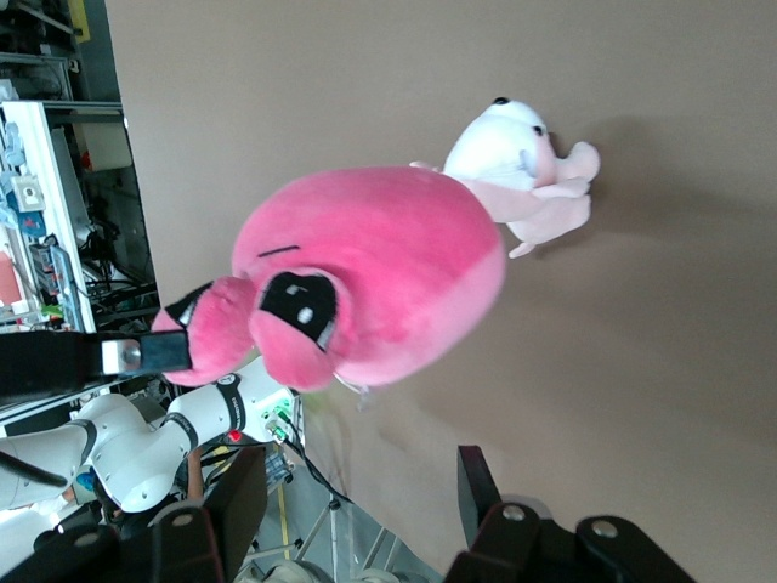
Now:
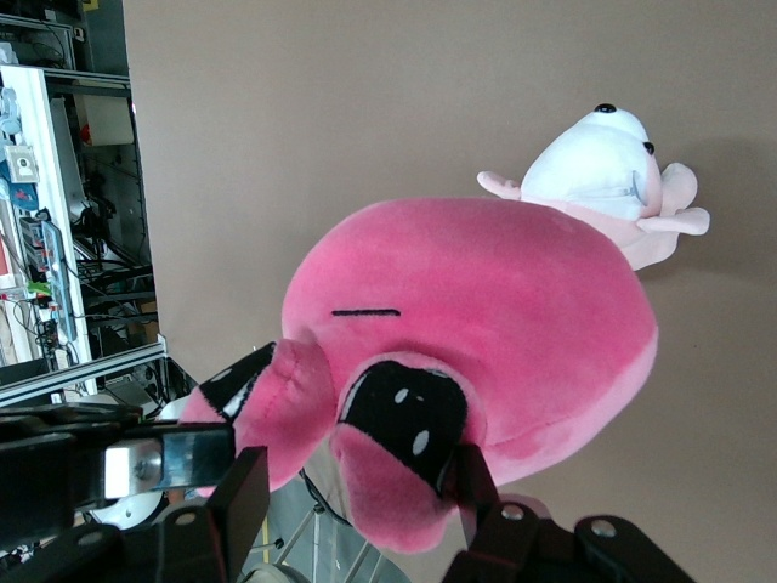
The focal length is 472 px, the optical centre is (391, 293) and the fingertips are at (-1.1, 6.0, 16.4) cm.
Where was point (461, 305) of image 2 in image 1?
[340, 236]
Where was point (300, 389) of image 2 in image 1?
[231, 303]
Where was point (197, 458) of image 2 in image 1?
[165, 351]
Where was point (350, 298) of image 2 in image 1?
[268, 243]
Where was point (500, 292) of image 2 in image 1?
[368, 225]
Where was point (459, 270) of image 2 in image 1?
[339, 213]
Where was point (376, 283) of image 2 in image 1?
[284, 230]
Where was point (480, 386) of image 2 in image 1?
[351, 285]
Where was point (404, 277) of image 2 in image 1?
[302, 223]
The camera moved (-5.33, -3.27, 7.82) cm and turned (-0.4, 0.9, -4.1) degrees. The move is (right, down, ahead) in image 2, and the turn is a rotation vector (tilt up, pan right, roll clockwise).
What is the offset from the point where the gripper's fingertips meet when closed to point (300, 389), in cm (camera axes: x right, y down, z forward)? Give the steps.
Same point in image 1: (231, 303)
Lens distortion: small
Corrected for the turn = (231, 303) rotated by (0.4, -0.9, 4.1) degrees = (223, 288)
Parallax in y = 288 - 389 = -101 px
Pixels from centre = 288 - 293 = -5 px
Depth = (focal length * move down - pixels from centre * move ahead) / parallax = (472 * (-3.27) - (-5) * 7.82) / (-101) = (-1543.44 - (-39.1)) / (-101) = -1504.34 / (-101) = 14.9 cm
Right of the camera = (x - centre x) * depth / focal length = (300 - 391) * 14.9 / 472 = -2.9 cm
Down from the camera = (y - centre y) * depth / focal length = (389 - 293) * 14.9 / 472 = 3.0 cm
From the fingertips = (right, down, depth) - fingertips = (-2.9, 3.0, 14.9) - (-1.1, 6.0, 16.4) = (-1.8, -3.0, -1.5) cm
If I closed now, would that point be between the fingertips? no
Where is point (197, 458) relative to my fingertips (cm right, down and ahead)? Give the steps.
Same point in image 1: (165, 351)
Lens distortion: small
Corrected for the turn = (165, 351) rotated by (0.4, -0.9, 4.1) degrees = (152, 331)
Parallax in y = 331 - 458 = -127 px
Pixels from centre = 331 - 293 = 38 px
Depth = (focal length * move down - pixels from centre * move ahead) / parallax = (472 * (-3.27) - 38 * 7.82) / (-127) = (-1543.44 - 297.16) / (-127) = -1840.6 / (-127) = 14.5 cm
Right of the camera = (x - centre x) * depth / focal length = (197 - 391) * 14.5 / 472 = -6.0 cm
Down from the camera = (y - centre y) * depth / focal length = (458 - 293) * 14.5 / 472 = 5.1 cm
From the fingertips = (right, down, depth) - fingertips = (-6.0, 5.1, 14.5) - (-1.1, 6.0, 16.4) = (-4.9, -0.9, -1.9) cm
If I closed now, would that point be between the fingertips? maybe
